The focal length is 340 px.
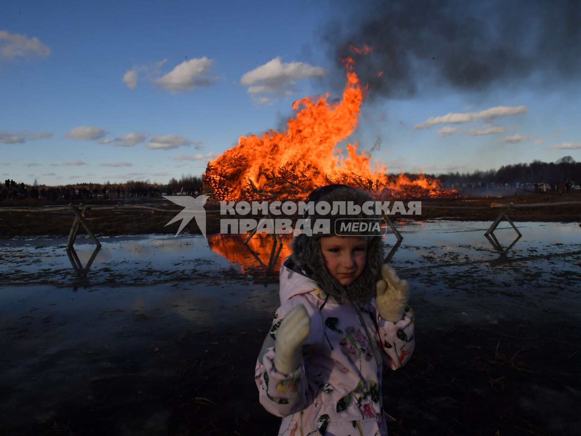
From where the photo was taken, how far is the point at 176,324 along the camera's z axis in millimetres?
5064

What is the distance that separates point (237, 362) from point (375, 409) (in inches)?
97.7

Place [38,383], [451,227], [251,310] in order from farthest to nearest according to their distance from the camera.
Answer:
1. [451,227]
2. [251,310]
3. [38,383]

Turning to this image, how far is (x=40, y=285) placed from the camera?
713 centimetres

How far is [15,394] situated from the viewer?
3347 millimetres

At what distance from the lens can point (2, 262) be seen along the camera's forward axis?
9.49 m

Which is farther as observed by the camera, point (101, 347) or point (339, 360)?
point (101, 347)

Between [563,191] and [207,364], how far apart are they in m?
70.8

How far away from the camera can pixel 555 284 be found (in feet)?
22.3

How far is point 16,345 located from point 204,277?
365cm

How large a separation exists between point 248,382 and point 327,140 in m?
11.7

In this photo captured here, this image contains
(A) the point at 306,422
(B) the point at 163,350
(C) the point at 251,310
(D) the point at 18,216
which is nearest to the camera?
(A) the point at 306,422

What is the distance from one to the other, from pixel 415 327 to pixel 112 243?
37.7 ft

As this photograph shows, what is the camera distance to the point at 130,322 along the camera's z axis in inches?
203

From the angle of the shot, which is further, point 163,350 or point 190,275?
point 190,275

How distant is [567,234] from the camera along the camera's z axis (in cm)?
1359

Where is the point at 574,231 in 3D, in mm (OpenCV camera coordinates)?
(12086, 551, 14653)

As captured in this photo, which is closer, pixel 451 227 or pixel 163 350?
pixel 163 350

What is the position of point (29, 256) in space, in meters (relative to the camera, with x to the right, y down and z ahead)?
(-7.84, 1.15, 10.35)

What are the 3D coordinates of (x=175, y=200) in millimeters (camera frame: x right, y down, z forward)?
(-12169, -1864, 36315)

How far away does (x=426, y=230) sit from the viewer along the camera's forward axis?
51.5 ft

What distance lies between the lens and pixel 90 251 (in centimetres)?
1097

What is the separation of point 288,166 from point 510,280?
826 centimetres
